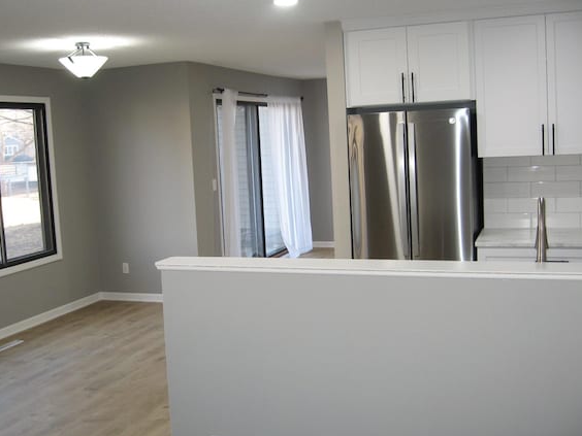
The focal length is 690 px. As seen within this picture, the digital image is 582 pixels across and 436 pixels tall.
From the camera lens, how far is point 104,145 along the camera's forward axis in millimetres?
6876

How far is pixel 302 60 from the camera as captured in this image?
272 inches

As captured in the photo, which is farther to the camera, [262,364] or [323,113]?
[323,113]

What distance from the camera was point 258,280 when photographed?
2806mm

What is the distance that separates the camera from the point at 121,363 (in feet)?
16.5

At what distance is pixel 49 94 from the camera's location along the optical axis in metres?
6.41

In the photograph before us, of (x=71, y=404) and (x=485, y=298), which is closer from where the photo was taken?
(x=485, y=298)

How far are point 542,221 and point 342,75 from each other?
186cm

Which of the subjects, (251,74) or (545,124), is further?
(251,74)

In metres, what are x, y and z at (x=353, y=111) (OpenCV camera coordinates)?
(0.43, -0.73, 4.73)

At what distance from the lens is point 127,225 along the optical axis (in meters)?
6.89

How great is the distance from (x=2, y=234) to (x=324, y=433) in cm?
419

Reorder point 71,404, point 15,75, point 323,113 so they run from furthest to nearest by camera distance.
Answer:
point 323,113 → point 15,75 → point 71,404

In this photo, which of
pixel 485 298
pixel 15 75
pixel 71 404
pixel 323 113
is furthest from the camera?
pixel 323 113

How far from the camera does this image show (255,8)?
4038 mm

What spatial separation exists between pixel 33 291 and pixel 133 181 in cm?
141

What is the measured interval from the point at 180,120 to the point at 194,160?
41cm

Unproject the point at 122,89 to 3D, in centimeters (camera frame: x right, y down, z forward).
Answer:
(-166, -127, 672)

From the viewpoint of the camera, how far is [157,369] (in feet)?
15.9

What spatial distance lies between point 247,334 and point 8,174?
13.3 ft

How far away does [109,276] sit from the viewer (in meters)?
7.07

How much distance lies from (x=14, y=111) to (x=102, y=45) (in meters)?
1.43

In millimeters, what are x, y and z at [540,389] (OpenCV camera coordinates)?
(886, 609, 2464)
